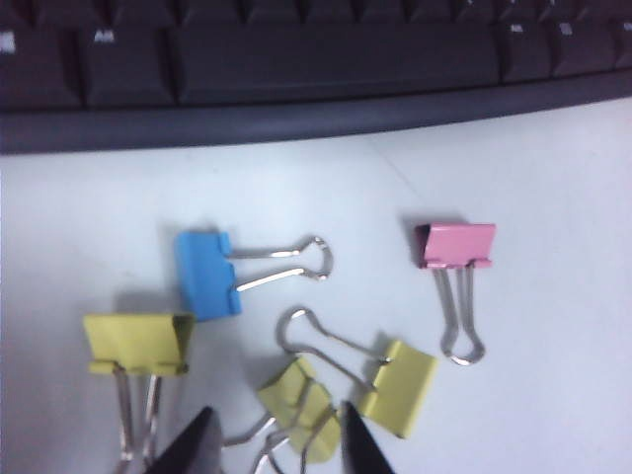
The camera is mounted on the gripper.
Which piece, left or right, would the blue clip at 211,290 land in if the picture were sliced top to bottom at a point between the pink clip at 450,246 and the blue clip at 211,290? Answer in JSON.
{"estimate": "left"}

To move the blue clip at 211,290 onto the spot of the pink clip at 450,246 by the shortest path, which way does it go in the image, left or right? Answer in JSON.
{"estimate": "right"}

